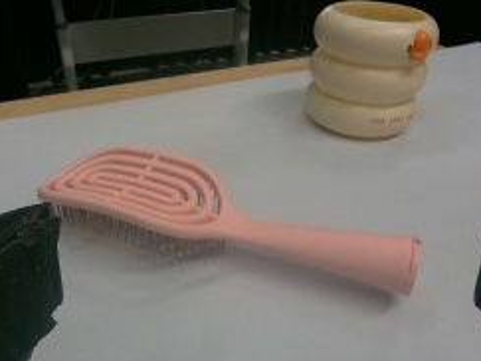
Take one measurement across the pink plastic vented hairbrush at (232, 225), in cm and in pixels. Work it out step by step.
Physical size ≈ 20.9 cm
Endpoints: (63, 171), (412, 282)
Apparent size = sqrt((412 - 63)^2 + (282 - 171)^2) = 366 px
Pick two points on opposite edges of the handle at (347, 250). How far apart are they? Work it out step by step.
Physical size ≈ 9.7 cm
Endpoints: (234, 222), (416, 268)
Apparent size = sqrt((416 - 234)^2 + (268 - 222)^2) = 188 px
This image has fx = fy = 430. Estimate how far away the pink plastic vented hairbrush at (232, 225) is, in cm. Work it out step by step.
Depth = focal length * physical size / apparent size = 430 * 20.9 / 366 = 24.6 cm
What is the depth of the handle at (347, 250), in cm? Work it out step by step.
Depth = focal length * physical size / apparent size = 430 * 9.7 / 188 = 22.2 cm
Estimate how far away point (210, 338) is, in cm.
21.0
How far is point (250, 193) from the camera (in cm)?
31.1
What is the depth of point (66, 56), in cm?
160.6
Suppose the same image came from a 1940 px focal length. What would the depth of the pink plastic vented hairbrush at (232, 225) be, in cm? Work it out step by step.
Depth = focal length * physical size / apparent size = 1940 * 20.9 / 366 = 110.8 cm
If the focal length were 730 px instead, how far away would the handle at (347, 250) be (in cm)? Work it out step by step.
Depth = focal length * physical size / apparent size = 730 * 9.7 / 188 = 37.7 cm
